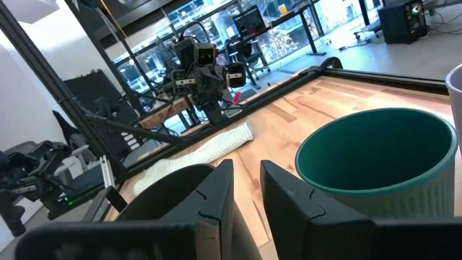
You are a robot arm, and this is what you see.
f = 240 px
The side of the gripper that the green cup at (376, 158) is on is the right.
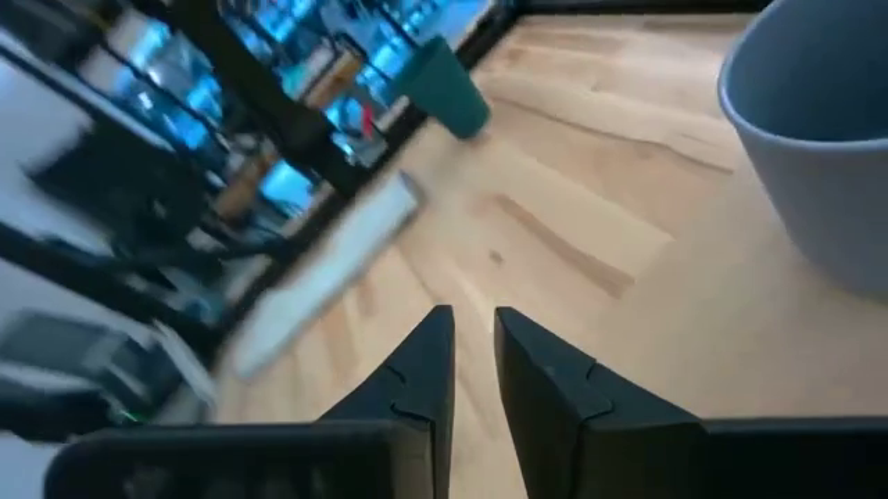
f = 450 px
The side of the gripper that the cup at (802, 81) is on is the right.
